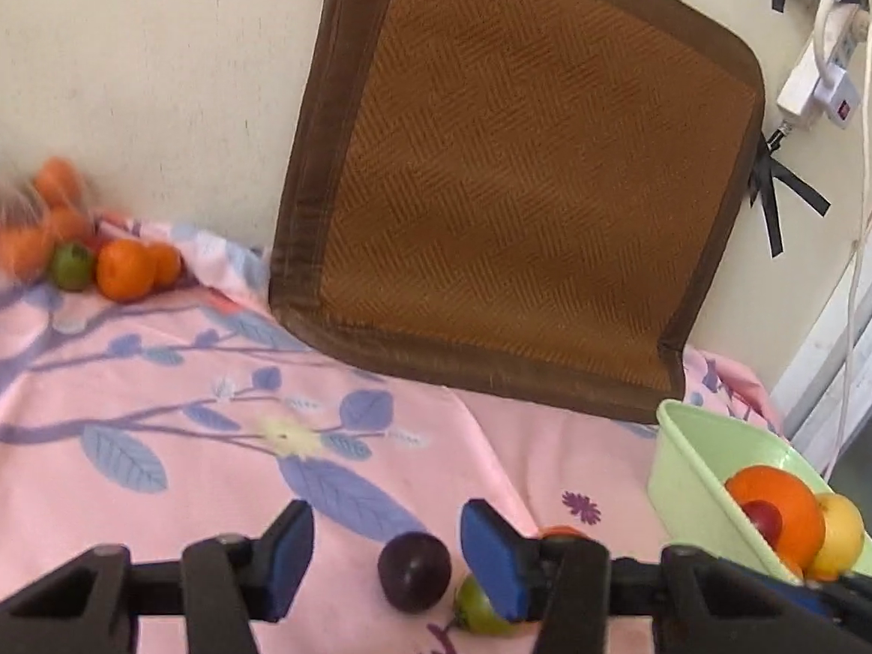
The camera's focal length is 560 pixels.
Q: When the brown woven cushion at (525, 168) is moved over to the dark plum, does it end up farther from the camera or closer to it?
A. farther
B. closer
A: B
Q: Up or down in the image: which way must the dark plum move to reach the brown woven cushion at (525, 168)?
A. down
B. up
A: B
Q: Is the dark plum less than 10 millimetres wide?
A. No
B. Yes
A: A
